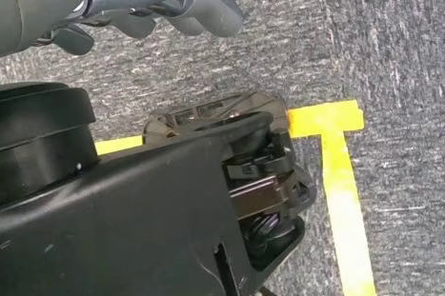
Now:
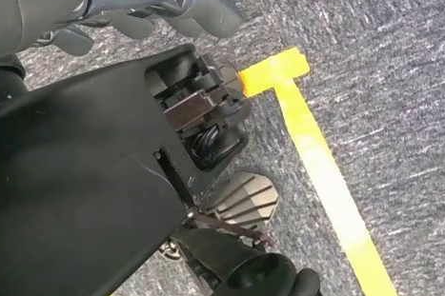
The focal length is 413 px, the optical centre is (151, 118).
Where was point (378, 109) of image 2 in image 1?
[425, 187]
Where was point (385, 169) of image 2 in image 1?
[414, 248]
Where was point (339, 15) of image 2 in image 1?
[412, 80]
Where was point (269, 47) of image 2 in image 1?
[327, 92]
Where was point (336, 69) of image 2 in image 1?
[393, 134]
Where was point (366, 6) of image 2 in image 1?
[444, 77]
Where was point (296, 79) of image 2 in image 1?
[347, 133]
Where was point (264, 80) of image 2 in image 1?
[313, 125]
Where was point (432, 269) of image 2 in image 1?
out of view
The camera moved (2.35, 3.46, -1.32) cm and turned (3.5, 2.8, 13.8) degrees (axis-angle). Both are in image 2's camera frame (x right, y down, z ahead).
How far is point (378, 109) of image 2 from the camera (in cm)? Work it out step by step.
Match in image 1: (425, 187)
Lens distortion: small
Without the rotation = (425, 187) rotated by (-3.5, -2.8, -13.8) degrees = (410, 147)
Disparity in y = 147 - 109 = 38 px
Pixels from centre = 147 - 118 = 29 px
Depth = (focal length · move down - pixels from centre · move ahead) / disparity = (413 · 3.46 - 29 · (-1.32)) / 38 = (1428.98 - (-38.28)) / 38 = 1467.26 / 38 = 38.6 cm
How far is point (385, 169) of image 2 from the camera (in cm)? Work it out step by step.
Match in image 1: (414, 248)
Lens distortion: small
Without the rotation = (414, 248) rotated by (-3.5, -2.8, -13.8) degrees = (416, 208)
Disparity in y = 208 - 169 = 39 px
Pixels from centre = 208 - 118 = 90 px
Depth = (focal length · move down - pixels from centre · move ahead) / disparity = (413 · 3.46 - 90 · (-1.32)) / 39 = (1428.98 - (-118.8)) / 39 = 1547.78 / 39 = 39.7 cm
